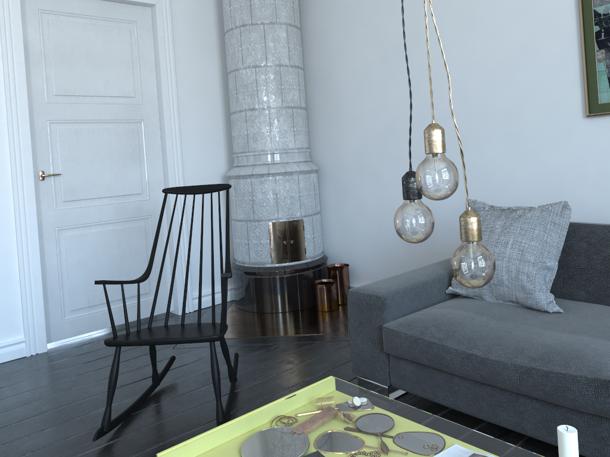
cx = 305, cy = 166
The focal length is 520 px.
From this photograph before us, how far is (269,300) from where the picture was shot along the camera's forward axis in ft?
12.6

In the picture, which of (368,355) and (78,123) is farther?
(78,123)

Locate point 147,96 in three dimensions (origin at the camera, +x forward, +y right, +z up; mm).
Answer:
(3949, -1186, 523)

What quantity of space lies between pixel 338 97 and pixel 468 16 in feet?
3.96

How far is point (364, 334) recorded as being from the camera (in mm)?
2388

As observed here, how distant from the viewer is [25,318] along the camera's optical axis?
10.8 feet

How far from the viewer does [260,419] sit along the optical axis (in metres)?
9.94

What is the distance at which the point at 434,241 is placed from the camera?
346 centimetres

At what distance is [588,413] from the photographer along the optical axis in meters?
1.68

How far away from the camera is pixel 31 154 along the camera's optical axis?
3.34 meters

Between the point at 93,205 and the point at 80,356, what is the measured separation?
1.00m

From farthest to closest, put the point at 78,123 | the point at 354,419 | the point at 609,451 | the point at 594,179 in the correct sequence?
the point at 354,419 → the point at 78,123 → the point at 594,179 → the point at 609,451

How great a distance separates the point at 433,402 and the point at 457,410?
0.26 metres

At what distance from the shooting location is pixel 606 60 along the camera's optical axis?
8.58 feet

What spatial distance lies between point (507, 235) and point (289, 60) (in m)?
2.20

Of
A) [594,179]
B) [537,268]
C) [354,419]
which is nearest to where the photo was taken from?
[537,268]

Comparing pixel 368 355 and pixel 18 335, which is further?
pixel 18 335

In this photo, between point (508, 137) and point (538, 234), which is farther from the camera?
point (508, 137)

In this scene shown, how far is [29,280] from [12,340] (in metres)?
0.37

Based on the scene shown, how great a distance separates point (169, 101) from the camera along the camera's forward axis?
3977 mm

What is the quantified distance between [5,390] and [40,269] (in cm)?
78

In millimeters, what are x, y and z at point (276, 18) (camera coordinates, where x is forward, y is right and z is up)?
(3917, -211, 1101)

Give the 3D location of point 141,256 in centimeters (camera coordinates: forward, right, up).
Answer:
(387, -121, -67)
